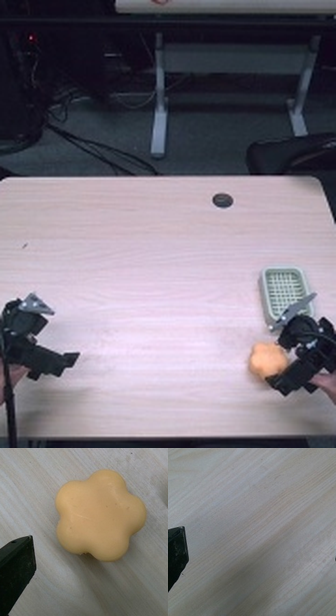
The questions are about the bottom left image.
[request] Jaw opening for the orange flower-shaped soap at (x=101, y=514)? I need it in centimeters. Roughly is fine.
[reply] 6 cm or so.
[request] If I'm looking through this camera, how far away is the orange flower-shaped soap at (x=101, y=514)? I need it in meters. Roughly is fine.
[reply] Roughly 0.10 m.
